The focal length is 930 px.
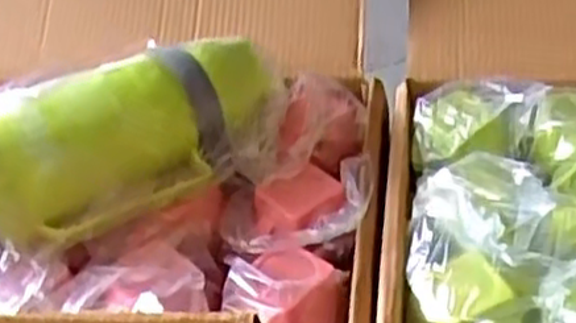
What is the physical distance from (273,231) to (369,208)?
91 millimetres

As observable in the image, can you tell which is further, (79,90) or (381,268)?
(79,90)

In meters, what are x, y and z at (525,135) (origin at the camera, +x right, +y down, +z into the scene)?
(0.233, -0.026, 0.899)

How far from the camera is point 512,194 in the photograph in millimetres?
794

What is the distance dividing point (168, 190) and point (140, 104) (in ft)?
0.262

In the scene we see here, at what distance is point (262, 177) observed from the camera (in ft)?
2.854

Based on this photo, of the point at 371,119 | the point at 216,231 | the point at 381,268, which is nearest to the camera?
the point at 381,268

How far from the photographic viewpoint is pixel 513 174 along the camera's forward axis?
0.821m

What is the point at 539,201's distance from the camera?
0.779 m

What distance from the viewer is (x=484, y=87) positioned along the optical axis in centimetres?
92.6

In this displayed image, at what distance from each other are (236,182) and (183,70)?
12.8 cm

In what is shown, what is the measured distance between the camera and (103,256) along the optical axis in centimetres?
83.9

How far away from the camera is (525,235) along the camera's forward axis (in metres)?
0.772

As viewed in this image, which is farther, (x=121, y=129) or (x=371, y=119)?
(x=371, y=119)

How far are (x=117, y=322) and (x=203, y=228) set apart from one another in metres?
0.338

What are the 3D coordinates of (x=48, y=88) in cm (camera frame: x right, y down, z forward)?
(-20.7, -6.3, 83.1)

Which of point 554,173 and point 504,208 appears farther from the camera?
point 554,173

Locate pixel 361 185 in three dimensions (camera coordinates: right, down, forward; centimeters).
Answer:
(6.6, 2.1, 83.0)

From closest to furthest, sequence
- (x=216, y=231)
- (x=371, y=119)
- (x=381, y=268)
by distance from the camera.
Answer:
1. (x=381, y=268)
2. (x=216, y=231)
3. (x=371, y=119)

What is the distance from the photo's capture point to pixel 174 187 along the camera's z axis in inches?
33.33

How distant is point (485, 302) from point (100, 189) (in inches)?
13.56

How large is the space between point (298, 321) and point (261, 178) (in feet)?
0.538

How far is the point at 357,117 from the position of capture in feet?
3.084
